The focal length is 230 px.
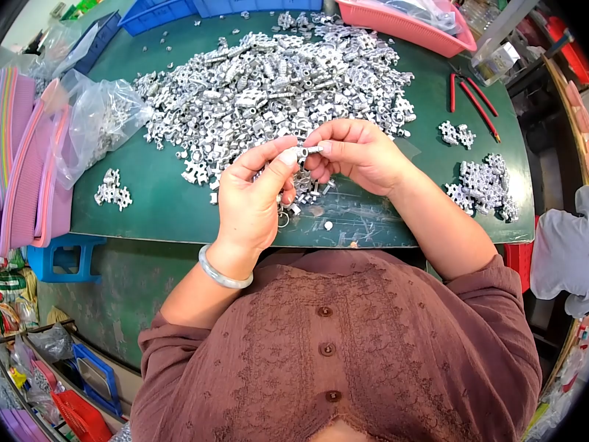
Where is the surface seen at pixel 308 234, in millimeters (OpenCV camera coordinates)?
(19, 17, 298)

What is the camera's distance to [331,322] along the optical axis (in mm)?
182

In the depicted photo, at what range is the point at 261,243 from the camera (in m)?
0.217

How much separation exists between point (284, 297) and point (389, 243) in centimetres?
16.8

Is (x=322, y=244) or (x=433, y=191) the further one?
(x=322, y=244)

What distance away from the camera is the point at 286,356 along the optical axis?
15.9cm

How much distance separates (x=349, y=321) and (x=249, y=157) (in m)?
0.176

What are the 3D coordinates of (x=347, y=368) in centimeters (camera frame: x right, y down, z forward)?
(4.5, 12.0, 15.1)

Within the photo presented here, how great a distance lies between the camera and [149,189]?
12.02 inches

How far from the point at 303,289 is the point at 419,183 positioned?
0.169m

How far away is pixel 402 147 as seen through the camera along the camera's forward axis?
299mm

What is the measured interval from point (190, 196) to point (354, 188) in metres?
0.233

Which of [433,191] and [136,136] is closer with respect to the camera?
[433,191]

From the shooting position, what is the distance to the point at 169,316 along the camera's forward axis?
0.238m

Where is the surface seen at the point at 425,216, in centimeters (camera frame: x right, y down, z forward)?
(15.3, -0.5, 23.3)

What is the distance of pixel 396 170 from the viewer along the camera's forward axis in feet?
0.696

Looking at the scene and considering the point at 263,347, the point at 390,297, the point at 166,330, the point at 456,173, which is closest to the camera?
the point at 263,347

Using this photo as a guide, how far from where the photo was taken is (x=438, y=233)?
0.232 m

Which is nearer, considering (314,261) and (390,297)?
(390,297)

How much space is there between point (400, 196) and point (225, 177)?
0.189m

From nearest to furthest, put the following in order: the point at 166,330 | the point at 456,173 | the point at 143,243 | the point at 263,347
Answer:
the point at 263,347 → the point at 166,330 → the point at 456,173 → the point at 143,243

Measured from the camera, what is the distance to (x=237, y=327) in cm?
19.2

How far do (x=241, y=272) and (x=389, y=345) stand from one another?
16.3 cm
